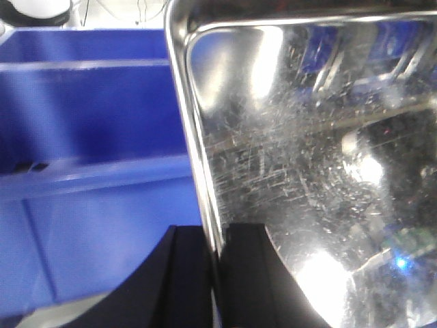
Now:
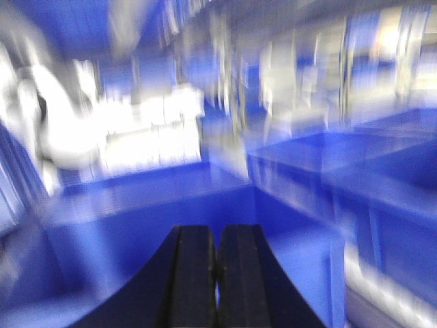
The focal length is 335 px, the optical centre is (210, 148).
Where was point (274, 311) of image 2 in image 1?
on the gripper
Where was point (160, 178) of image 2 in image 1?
[129, 46]
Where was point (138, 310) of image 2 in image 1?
on the gripper
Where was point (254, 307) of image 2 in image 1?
on the gripper
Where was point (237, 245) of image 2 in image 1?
on the gripper
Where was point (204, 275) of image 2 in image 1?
on the gripper
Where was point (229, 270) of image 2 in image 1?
on the gripper
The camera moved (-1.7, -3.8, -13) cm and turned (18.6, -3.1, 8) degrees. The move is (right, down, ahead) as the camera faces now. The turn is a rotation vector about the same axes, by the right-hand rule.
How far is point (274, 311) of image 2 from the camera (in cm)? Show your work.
In image 1: it moves with the camera, so can't triangulate
Depth by eye ≈ 7.5 cm
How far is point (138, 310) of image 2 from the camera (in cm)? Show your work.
In image 1: it moves with the camera, so can't triangulate
Depth by eye ≈ 7.2 cm
